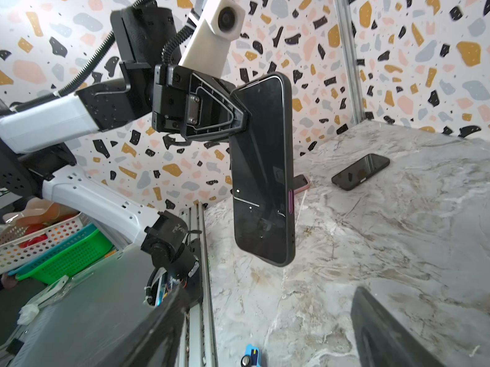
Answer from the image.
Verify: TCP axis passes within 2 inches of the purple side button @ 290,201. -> Yes
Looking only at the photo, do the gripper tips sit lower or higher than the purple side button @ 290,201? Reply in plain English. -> The gripper tips are lower in the photo.
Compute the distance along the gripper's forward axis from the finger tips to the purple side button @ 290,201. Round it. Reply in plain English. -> The purple side button @ 290,201: 3 inches.
